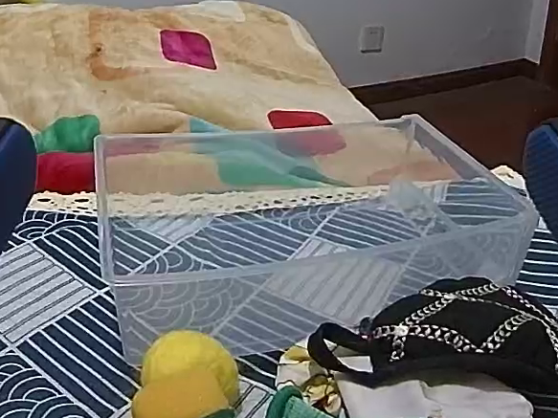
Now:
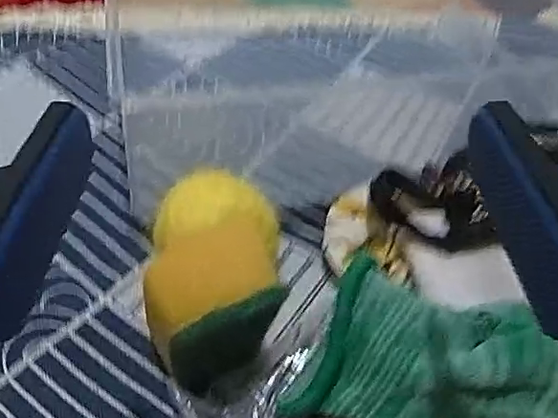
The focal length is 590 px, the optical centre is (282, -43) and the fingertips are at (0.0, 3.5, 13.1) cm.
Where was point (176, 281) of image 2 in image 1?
[154, 406]
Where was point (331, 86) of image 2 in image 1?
[290, 259]
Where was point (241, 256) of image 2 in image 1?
[204, 388]
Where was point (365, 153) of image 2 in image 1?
[315, 312]
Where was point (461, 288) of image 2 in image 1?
[379, 410]
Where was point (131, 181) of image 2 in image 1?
[122, 337]
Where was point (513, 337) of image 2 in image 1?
out of view
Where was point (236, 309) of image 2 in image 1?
out of view
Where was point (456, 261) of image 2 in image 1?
[378, 391]
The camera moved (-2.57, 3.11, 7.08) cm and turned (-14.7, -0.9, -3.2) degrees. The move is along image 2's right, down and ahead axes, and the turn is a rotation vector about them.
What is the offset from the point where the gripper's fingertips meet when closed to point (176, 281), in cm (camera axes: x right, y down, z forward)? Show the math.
In image 1: (154, 406)
Lens distortion: too large to triangulate
Estimated depth ≈ 14.6 cm
Right of the camera ≈ -3.0 cm
Down from the camera ≈ 9.1 cm
From the fingertips = (right, down, depth) - fingertips = (-3.0, 9.1, 14.6) - (0.0, 3.5, 13.1) = (-3.0, 5.6, 1.5) cm
Between the fingers? no
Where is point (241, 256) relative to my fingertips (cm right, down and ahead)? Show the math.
In image 1: (204, 388)
Lens distortion: too large to triangulate
Estimated depth ≈ 15.3 cm
Right of the camera ≈ -1.2 cm
Down from the camera ≈ 8.6 cm
From the fingertips = (right, down, depth) - fingertips = (-1.2, 8.6, 15.3) - (0.0, 3.5, 13.1) = (-1.2, 5.1, 2.2) cm
Between the fingers? no
